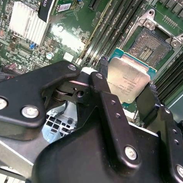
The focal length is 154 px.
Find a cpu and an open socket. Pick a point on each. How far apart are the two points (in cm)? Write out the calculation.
Cpu: at (127, 86), depth ≈ 15.0 cm
Open socket: at (152, 43), depth ≈ 21.5 cm
Gap across the image ≈ 7.4 cm
Depth gap = 21.5 − 15.0 = 6.5 cm
Straight-line distance = √(gap across the image² + depth gap²) = √(7.4² + 6.5²) = 9.8 cm
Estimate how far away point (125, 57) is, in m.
0.140
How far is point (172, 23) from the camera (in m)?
0.202
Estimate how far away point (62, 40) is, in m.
0.220
